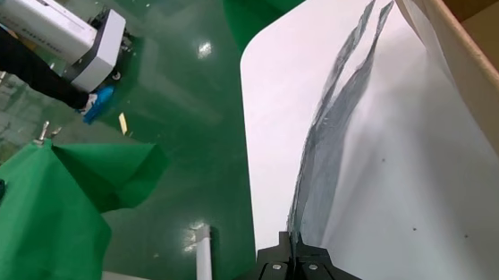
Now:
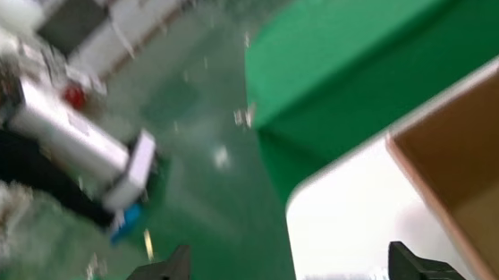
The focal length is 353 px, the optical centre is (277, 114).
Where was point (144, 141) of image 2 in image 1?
[113, 19]
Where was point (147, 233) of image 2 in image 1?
[122, 116]
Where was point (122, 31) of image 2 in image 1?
out of view
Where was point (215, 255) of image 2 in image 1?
[188, 132]
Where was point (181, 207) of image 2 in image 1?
[155, 88]
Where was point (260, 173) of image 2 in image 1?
[235, 53]
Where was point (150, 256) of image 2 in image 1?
[125, 133]
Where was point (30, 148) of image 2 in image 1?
out of view
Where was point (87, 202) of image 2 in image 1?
[55, 80]
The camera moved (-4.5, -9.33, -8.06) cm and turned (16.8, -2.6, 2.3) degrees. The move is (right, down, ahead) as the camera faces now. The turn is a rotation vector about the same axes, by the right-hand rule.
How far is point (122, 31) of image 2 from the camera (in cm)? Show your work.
Same point in image 1: out of view, so can't triangulate
Depth ≈ 680.8 cm
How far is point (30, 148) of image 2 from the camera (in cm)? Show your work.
Same point in image 1: out of view, so can't triangulate
Depth ≈ 219.6 cm
